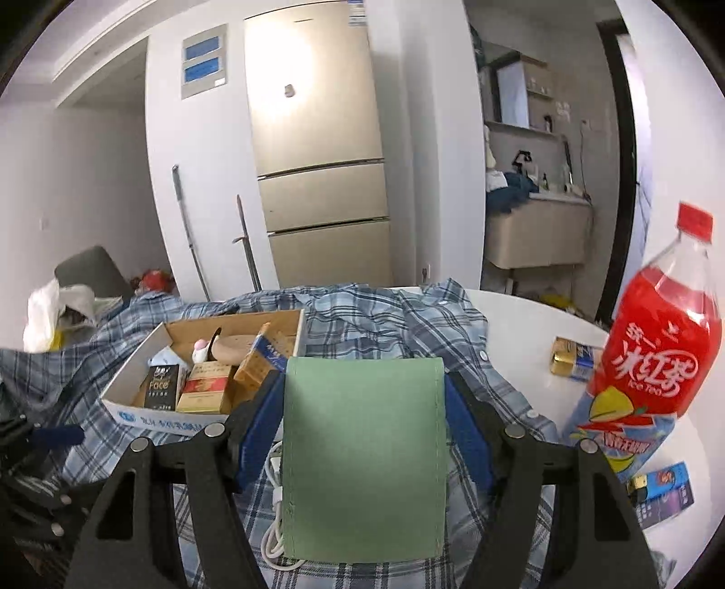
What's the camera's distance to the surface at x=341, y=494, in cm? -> 9.2 centimetres.
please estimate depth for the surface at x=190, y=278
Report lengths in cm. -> Roughly 168.0 centimetres.
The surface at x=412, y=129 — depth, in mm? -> Its depth is about 1345 millimetres.
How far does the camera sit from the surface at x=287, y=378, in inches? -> Depth: 4.6 inches.
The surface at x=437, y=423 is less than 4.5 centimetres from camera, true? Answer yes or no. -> No
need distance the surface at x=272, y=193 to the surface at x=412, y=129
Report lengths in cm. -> Looks like 89.7 centimetres.
